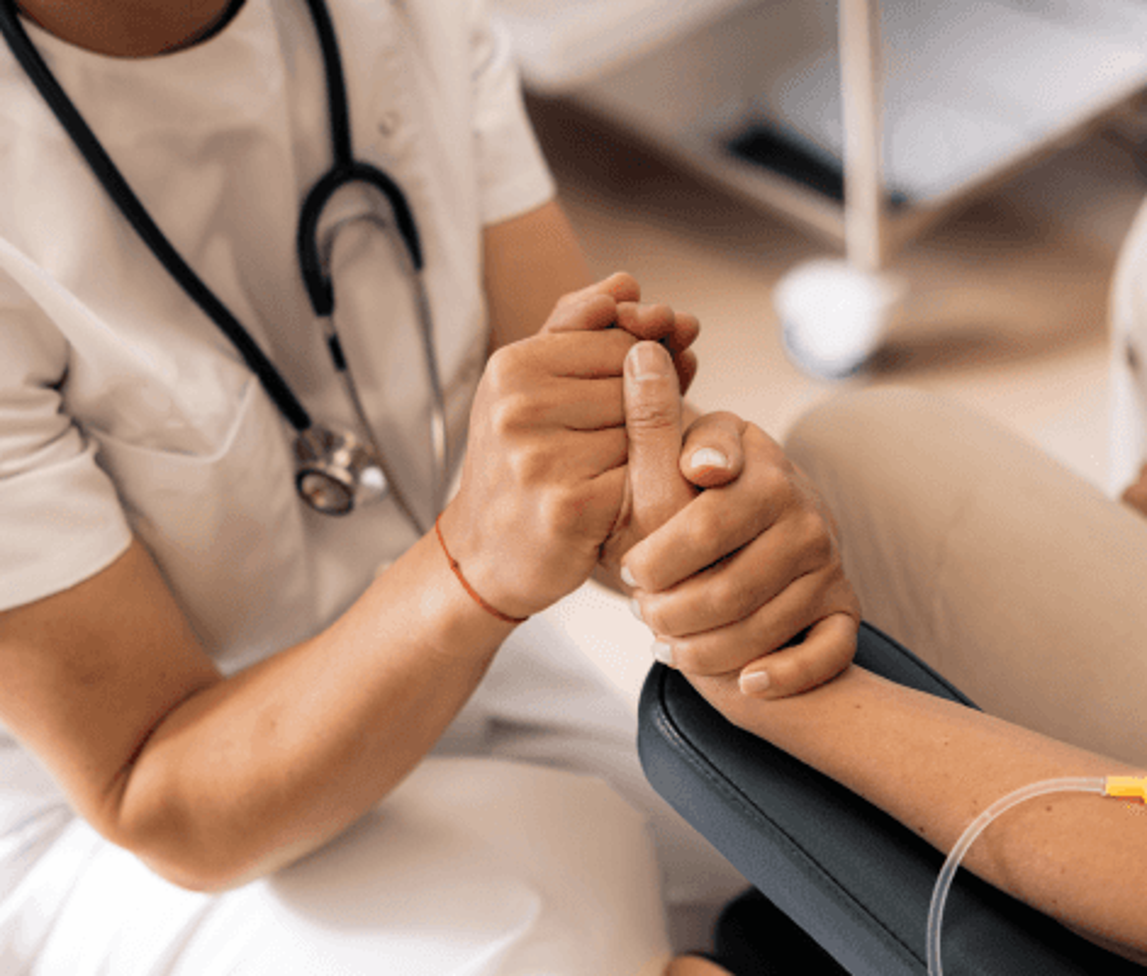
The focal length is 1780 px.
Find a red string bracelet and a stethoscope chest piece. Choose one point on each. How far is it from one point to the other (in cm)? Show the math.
Red string bracelet: at (466, 585), depth ≈ 73.1 cm
Stethoscope chest piece: at (337, 470), depth ≈ 84.5 cm
Offset across the image ≈ 8.3 cm
Depth offset = 84.5 - 73.1 = 11.4 cm
Distance = sqrt(offset across the image^2 + depth offset^2) = sqrt(8.3^2 + 11.4^2) = 14.1 cm
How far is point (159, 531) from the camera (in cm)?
80.0
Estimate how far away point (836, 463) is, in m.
0.860
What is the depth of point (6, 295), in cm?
72.6
